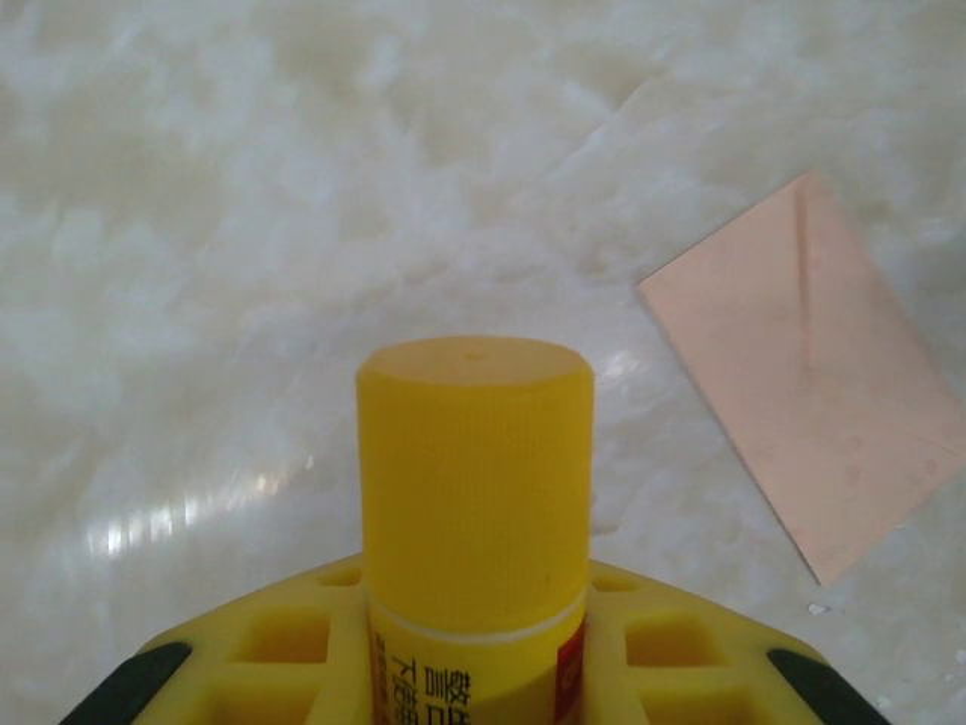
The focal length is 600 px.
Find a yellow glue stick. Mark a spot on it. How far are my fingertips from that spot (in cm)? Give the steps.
Where the fingertips would meet: at (478, 584), depth ≈ 9.4 cm
Yellow glue stick: at (474, 423), depth ≈ 5.4 cm
Ahead = object depth − fingertip depth = 5.4 − 9.4 = -4.0 cm
Right of the fingertips ≈ -0.1 cm
Down from the fingertips ≈ -2.9 cm
Straight-line distance = √(ahead² + right² + down²) = √((-4.0)² + (-0.1)² + (-2.9)²) = 4.9 cm
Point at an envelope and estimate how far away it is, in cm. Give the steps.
Location: (790, 331)
Opposite edges: (726, 227), (903, 517)
Apparent size = √((903 − 726)² + (517 − 227)²) = 340 px
Physical size ≈ 16.0 cm
Distance from the camera = focal length × physical size ÷ apparent size = 600 × 16.0 ÷ 340 = 28.2 cm
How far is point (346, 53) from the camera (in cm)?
24.3
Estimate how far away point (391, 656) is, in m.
0.07
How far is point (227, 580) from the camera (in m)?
0.22
